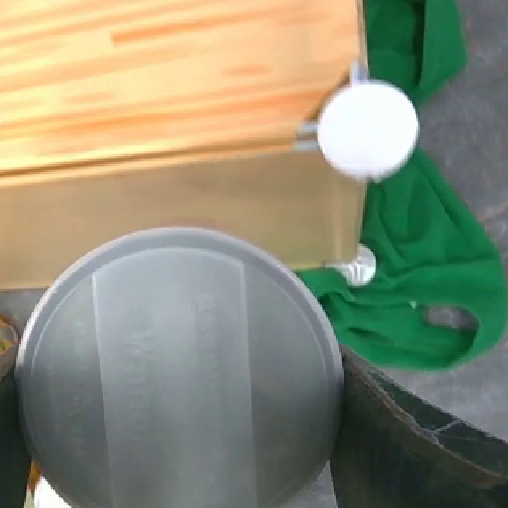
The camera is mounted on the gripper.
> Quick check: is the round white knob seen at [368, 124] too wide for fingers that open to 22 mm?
yes
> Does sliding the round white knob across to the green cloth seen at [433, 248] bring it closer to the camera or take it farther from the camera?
farther
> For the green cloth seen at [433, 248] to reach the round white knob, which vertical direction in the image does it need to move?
up
